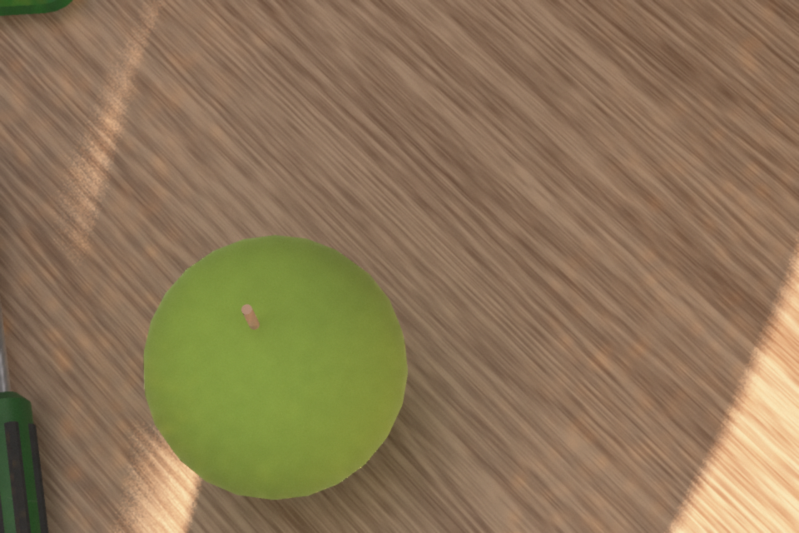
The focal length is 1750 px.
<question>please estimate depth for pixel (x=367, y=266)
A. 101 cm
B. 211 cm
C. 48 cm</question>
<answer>C</answer>
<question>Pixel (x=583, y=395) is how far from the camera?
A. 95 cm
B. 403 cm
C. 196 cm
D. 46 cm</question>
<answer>D</answer>
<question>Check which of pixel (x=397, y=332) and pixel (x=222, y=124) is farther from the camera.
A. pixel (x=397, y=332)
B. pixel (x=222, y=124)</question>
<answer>B</answer>
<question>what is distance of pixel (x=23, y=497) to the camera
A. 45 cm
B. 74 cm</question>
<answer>A</answer>
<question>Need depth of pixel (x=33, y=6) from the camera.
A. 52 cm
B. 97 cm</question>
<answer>A</answer>
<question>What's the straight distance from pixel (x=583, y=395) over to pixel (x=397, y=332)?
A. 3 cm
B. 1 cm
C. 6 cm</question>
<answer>C</answer>
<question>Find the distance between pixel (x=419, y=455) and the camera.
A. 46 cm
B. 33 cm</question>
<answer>A</answer>
